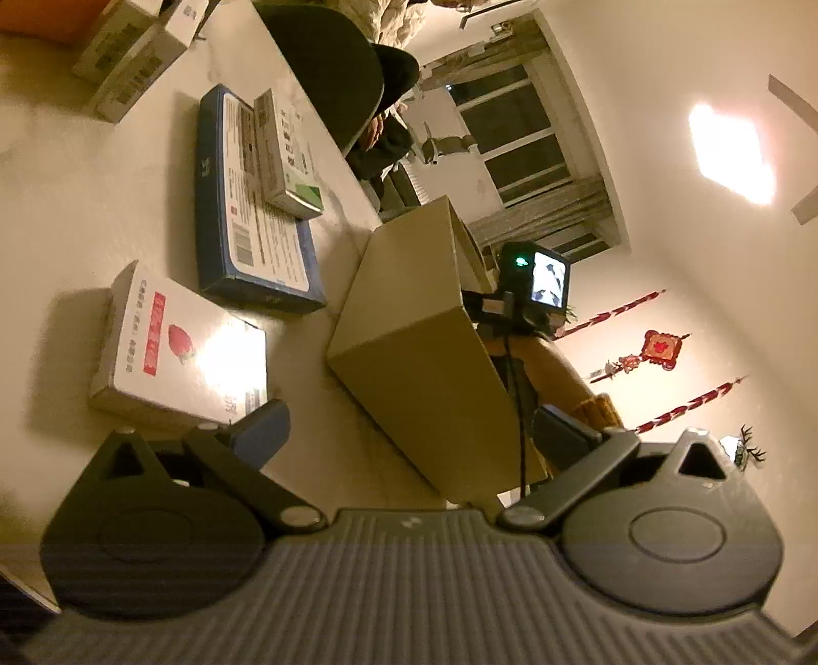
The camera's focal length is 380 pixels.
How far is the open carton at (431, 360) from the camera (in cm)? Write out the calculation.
Real size: about 11.1 cm
Edges: (344, 387), (483, 344)
Size in pixels = sqrt((483 - 344)^2 + (387 - 344)^2) = 145 px
Depth = focal length * real size / size in pixels = 380 * 11.1 / 145 = 29.1 cm
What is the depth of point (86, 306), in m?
0.116
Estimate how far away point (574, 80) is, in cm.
288.7
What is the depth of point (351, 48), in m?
0.693
